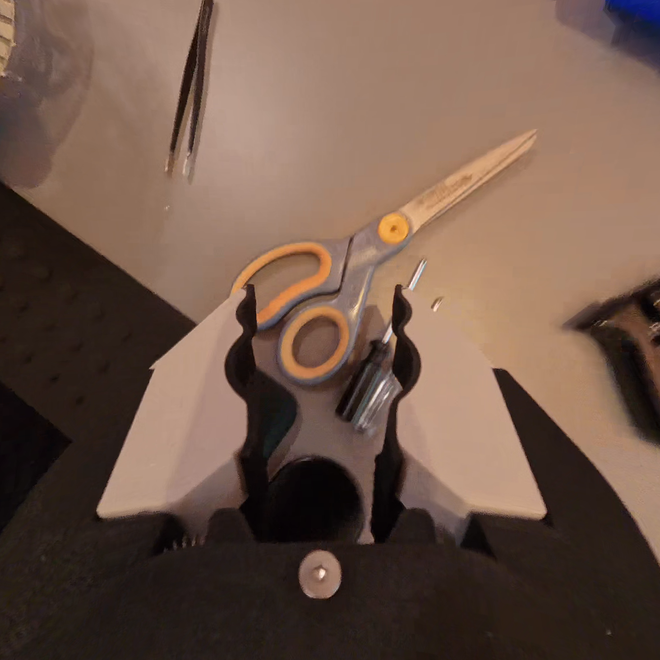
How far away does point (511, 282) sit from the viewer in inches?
8.34

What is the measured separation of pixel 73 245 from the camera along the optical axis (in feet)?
0.760

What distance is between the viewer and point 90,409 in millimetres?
217

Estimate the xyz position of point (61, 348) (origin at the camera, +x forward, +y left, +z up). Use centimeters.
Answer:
(22.0, 16.4, -1.1)

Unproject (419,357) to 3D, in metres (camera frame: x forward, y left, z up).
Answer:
(0.096, -0.023, -0.007)

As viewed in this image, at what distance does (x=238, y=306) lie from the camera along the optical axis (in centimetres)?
11.6

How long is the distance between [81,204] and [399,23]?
0.237 metres

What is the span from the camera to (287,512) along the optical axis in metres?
0.217

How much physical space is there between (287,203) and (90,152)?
0.468 feet

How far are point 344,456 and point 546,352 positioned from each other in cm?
13.2

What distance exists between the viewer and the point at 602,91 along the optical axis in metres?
0.208

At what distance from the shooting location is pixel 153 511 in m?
0.061

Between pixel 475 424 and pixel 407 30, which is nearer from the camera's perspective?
pixel 475 424

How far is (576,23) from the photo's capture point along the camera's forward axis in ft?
0.690

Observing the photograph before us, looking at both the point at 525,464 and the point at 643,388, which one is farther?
the point at 643,388

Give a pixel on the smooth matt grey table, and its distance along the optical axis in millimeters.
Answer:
(360, 55), 224 millimeters

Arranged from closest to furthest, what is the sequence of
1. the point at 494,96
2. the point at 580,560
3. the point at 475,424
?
1. the point at 580,560
2. the point at 475,424
3. the point at 494,96

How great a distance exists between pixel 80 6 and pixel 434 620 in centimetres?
37.7
